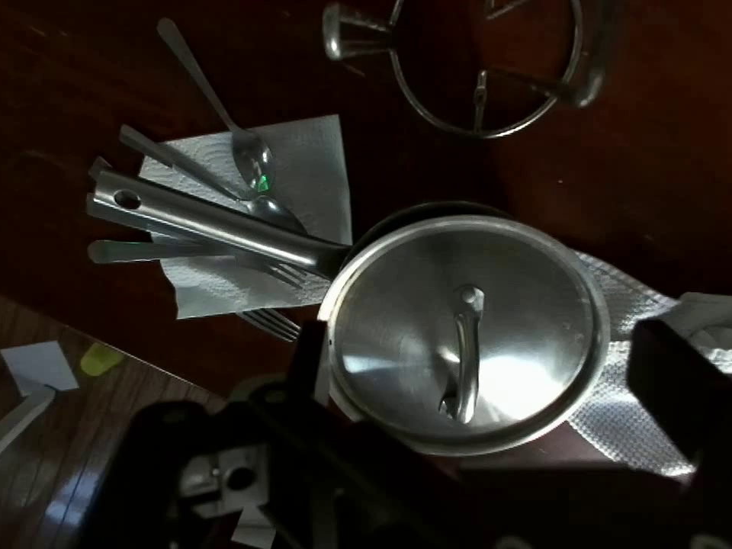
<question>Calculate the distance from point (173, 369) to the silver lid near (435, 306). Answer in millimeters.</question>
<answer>Looks like 270 mm.</answer>
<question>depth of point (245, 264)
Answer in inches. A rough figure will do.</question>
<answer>Close to 17 in.</answer>
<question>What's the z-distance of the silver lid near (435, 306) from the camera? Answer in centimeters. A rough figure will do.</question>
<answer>The silver lid near (435, 306) sits about 35 cm away.</answer>
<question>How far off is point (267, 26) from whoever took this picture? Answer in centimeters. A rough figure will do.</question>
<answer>It's roughly 38 cm from the lens.</answer>
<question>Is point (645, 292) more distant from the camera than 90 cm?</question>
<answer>No</answer>
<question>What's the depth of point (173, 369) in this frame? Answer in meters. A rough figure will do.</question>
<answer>It's about 0.50 m away.</answer>
